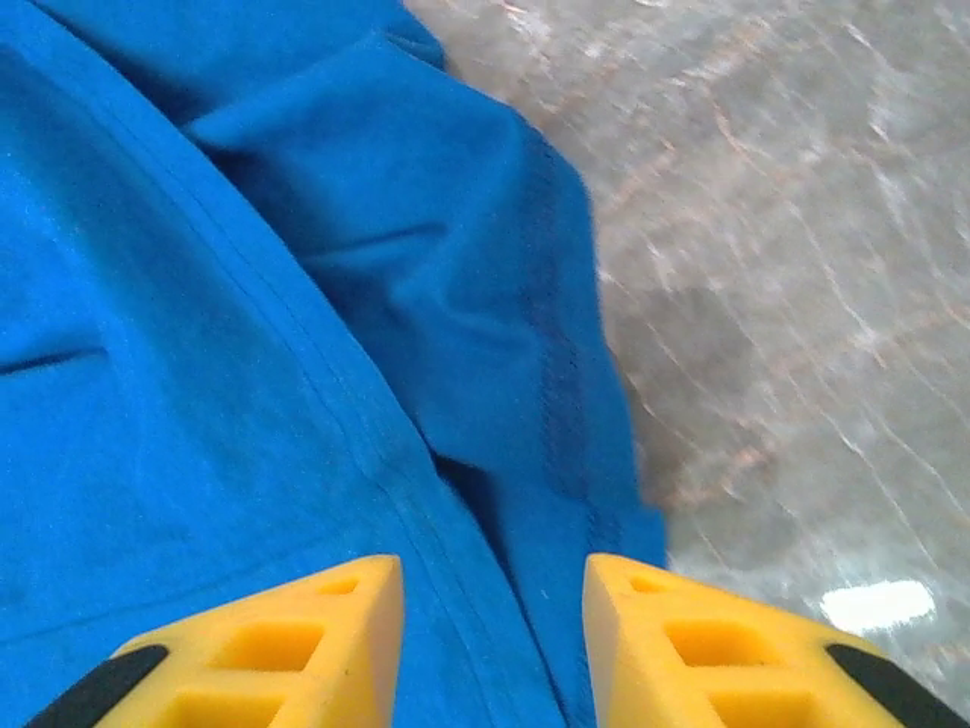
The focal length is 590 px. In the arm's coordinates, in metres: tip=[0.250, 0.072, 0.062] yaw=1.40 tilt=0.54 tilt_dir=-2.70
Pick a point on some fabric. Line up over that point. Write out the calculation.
Fabric: at (300, 340)
Spot straight below the gripper: (559, 506)
Gap right in the image ≈ -0.060 m
Gap up in the image ≈ 0.039 m
Image right, in the arm's axes = (cos(yaw), sin(yaw)) = (cos(1.40), sin(1.40)) = (0.170, 0.985)
Image up, in the arm's axes = (-sin(yaw), cos(yaw)) = (-0.985, 0.170)
Move = gap right · image right + gap up · image up = -0.060 · (0.170, 0.985) + 0.039 · (-0.985, 0.170) = (-0.049, -0.052) m
Target = tip + move = (0.250, 0.072) + (-0.049, -0.052) = (0.201, 0.020) m
Distance to move = √((-0.049)² + (-0.052)²) = 0.071 m
Already lined up (within 0.02 m)? 0.071 ≥ 0.02, so no
